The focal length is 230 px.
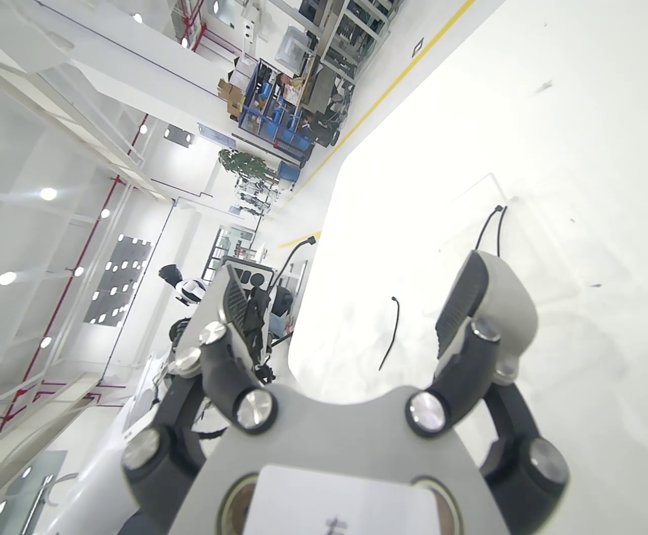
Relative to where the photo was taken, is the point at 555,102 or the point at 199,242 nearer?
the point at 555,102

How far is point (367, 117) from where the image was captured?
2653 mm

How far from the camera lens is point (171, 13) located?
466.6cm

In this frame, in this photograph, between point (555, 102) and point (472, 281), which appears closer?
point (472, 281)

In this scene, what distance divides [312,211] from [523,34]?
3375 mm

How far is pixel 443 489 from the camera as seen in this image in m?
0.045

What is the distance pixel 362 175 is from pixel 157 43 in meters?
5.933

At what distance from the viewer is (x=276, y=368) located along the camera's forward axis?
2687 millimetres

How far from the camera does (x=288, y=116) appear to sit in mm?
4283

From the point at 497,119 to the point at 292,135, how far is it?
16.194ft

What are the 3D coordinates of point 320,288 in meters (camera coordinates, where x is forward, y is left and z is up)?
(0.522, 0.052, -0.089)

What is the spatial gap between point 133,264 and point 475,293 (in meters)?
7.362

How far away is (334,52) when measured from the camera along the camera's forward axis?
11.525 feet

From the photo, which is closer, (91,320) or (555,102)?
(555,102)

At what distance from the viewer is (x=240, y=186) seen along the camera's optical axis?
5.650 m

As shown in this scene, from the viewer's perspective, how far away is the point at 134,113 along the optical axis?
510.8cm

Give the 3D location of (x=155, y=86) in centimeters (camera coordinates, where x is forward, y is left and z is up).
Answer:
(400.4, 332.5, 289.4)

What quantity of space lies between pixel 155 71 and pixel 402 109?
5736mm

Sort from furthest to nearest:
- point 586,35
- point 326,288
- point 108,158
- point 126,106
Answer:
point 126,106 > point 108,158 > point 326,288 > point 586,35

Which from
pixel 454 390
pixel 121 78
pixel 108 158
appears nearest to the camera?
pixel 454 390

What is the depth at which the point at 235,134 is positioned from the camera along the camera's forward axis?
452.4 centimetres

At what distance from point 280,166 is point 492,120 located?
17.916ft

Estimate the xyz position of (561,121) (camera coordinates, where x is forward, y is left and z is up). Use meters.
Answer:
(0.182, -0.176, 0.104)
